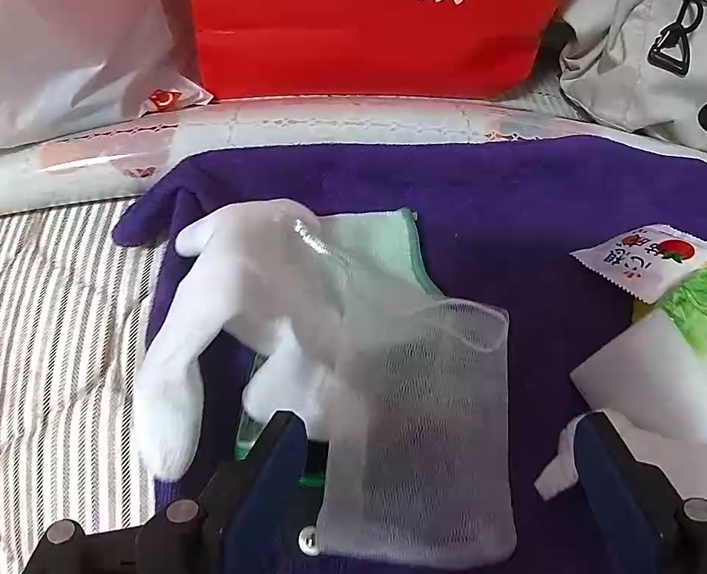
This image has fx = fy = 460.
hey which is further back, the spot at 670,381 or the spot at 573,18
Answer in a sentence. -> I think the spot at 573,18.
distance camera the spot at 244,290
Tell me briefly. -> 11.9 cm.
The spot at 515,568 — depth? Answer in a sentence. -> I'd estimate 14.3 cm.
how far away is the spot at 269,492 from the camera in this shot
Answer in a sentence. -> The spot at 269,492 sits about 9.0 cm away.
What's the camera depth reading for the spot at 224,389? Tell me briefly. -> Around 17.3 cm.
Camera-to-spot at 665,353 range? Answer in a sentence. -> The spot at 665,353 sits about 14.8 cm away.
